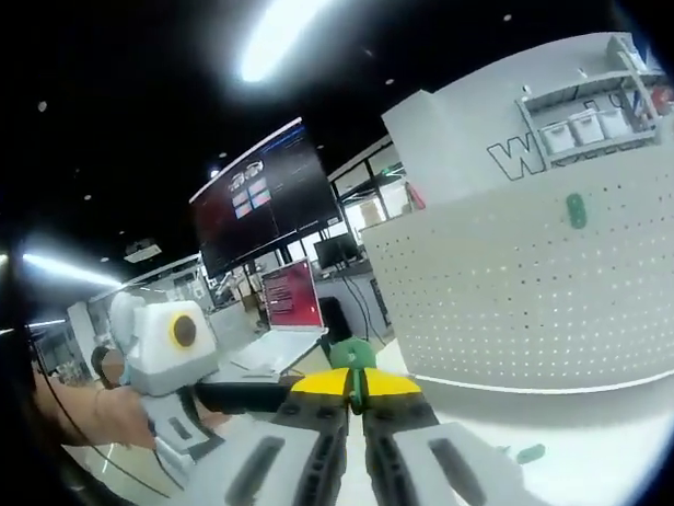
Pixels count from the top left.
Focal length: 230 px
<question>In this image, which is closer: the red sign at x=292, y=298 or pixel x=343, y=163?</question>
<answer>the red sign at x=292, y=298</answer>
<question>In this image, which is closer: the dark screen at x=251, y=205 or pixel x=227, y=141?</question>
<answer>the dark screen at x=251, y=205</answer>
<question>In this image, which is closer: pixel x=312, y=94 or the plate at x=535, y=298?</question>
<answer>the plate at x=535, y=298</answer>
